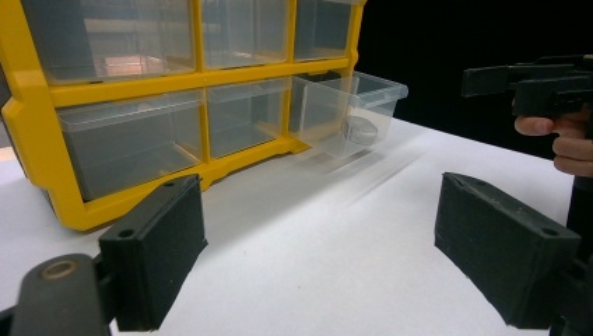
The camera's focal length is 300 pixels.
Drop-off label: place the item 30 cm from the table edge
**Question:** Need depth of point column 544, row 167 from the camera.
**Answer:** 46.0 centimeters.

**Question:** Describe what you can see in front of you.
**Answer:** A yellow-framed organizer with clear plastic drawers, one of them pulled out with a round object inside, stands on a white surface, while a hand holds a black device on the right.

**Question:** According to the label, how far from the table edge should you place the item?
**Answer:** 30 cm

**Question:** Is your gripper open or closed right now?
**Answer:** My gripper is open, with its two jaws wide apart.

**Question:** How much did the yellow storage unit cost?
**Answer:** Can't tell from the photo.

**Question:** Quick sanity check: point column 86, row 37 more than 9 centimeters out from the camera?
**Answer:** Yep.

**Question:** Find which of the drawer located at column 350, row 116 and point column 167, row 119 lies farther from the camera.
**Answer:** The drawer located at column 350, row 116.

